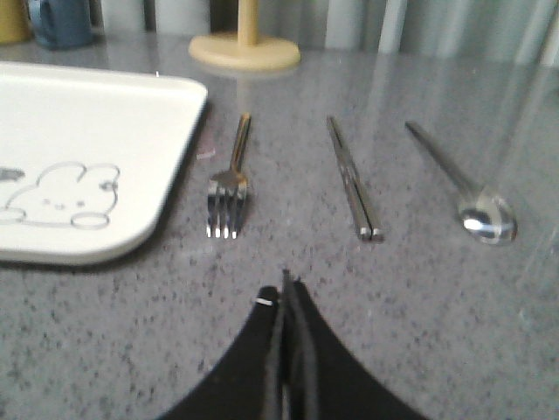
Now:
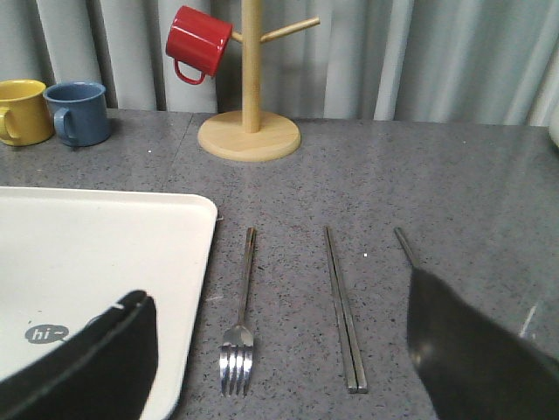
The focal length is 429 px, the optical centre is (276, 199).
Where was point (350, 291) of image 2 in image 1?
[359, 165]
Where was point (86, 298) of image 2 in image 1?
[50, 151]
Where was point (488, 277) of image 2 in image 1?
[513, 162]
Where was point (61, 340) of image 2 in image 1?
[14, 178]
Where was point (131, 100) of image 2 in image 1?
[118, 19]
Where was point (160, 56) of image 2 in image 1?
out of view
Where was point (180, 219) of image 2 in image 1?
[165, 101]
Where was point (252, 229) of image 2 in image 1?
[247, 114]
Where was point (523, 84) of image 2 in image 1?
[535, 18]
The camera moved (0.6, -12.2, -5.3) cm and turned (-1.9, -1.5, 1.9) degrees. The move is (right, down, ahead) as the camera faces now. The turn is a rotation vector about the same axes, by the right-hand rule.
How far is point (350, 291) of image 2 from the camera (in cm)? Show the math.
In image 1: (359, 165)
Lens distortion: small
Corrected for the turn = (359, 165) rotated by (1.9, 1.5, -1.9) degrees = (370, 147)
Disparity in y = 147 - 291 = -144 px
Pixels from centre = 147 - 199 = -52 px
Depth = (focal length * move down - pixels from centre * move ahead) / disparity = (429 * (-12.2) - (-52) * (-5.3)) / (-144) = (-5233.8 - 275.6) / (-144) = -5509.4 / (-144) = 38.3 cm
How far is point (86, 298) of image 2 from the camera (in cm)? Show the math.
In image 1: (50, 151)
Lens distortion: small
Corrected for the turn = (50, 151) rotated by (1.9, 1.5, -1.9) degrees = (62, 145)
Disparity in y = 145 - 298 = -153 px
Pixels from centre = 145 - 199 = -54 px
Depth = (focal length * move down - pixels from centre * move ahead) / disparity = (429 * (-12.2) - (-54) * (-5.3)) / (-153) = (-5233.8 - 286.2) / (-153) = -5520 / (-153) = 36.1 cm
